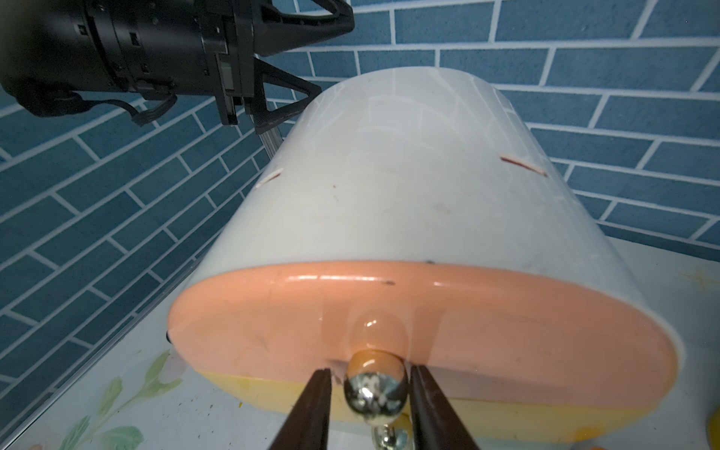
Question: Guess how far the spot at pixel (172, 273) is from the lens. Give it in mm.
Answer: 492 millimetres

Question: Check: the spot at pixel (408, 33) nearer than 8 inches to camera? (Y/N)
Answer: N

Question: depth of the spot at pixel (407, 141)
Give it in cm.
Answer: 11.4 centimetres

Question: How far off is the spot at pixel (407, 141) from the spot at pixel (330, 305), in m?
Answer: 0.076 metres

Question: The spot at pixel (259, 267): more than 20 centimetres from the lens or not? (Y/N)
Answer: N

